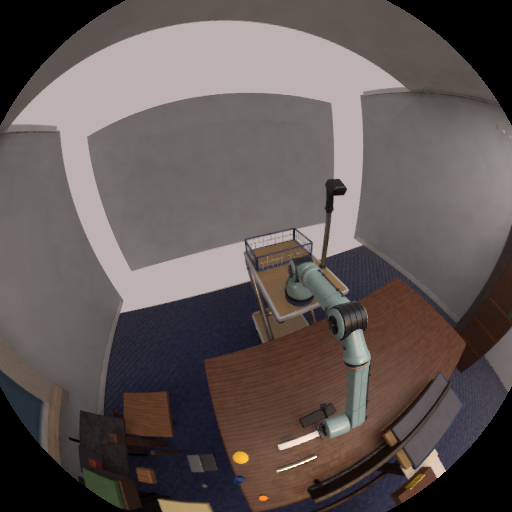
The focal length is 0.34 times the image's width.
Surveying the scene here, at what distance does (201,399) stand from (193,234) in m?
2.715

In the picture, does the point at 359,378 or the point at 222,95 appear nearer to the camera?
the point at 359,378

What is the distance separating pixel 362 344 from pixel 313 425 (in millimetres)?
567

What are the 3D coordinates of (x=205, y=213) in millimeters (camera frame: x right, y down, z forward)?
(-921, -775, 3003)

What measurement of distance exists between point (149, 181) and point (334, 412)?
3485 millimetres

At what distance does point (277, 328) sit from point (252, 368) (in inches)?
35.08

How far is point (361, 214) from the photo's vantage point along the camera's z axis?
286.5 cm

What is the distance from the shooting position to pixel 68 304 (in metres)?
1.034

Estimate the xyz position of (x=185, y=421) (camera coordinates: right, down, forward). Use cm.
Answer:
(-63.3, 148.5, 94.9)

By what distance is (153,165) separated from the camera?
224.9 centimetres

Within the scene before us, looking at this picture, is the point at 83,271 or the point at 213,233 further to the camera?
the point at 213,233

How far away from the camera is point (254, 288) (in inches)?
53.38

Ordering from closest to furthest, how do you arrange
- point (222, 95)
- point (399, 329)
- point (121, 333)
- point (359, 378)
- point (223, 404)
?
point (359, 378) → point (223, 404) → point (399, 329) → point (121, 333) → point (222, 95)

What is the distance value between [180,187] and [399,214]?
364.8 centimetres

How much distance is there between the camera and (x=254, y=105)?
7.221ft

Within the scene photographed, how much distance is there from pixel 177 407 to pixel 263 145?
385.2cm

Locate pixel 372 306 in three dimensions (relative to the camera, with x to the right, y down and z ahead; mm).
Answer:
(849, 368, 1026)

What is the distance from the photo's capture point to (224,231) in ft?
10.854

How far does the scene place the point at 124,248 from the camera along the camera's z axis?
274.7 centimetres

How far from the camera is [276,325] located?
5.542 ft

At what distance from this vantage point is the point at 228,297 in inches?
89.82

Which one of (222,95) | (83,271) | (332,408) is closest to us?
(332,408)
